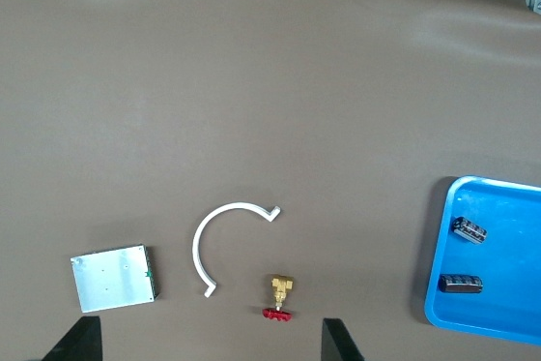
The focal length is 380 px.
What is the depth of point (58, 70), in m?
0.659
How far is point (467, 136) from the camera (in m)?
0.647
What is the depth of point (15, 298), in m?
0.678
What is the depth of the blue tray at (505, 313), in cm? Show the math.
True span ≈ 25.5 cm
Edge pixels: (481, 333), (507, 183)
Span in pixels = √((507 − 481)² + (333 − 183)²) = 152 px
Distance from the camera = focal length × true span ÷ span in pixels = 380 × 25.5 ÷ 152 = 63.8 cm
